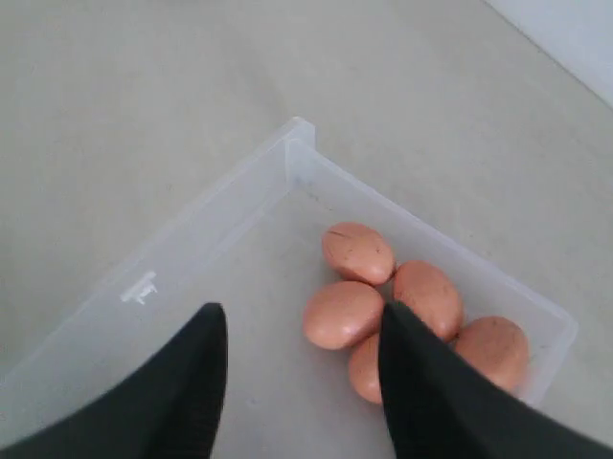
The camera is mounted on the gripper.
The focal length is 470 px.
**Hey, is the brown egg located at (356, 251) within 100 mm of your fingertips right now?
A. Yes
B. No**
B

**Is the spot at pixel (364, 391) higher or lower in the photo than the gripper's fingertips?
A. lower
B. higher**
A

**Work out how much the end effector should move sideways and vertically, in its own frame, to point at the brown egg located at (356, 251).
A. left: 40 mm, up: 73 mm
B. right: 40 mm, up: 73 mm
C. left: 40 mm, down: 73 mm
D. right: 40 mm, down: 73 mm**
D

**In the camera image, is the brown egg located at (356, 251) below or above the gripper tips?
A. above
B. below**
A

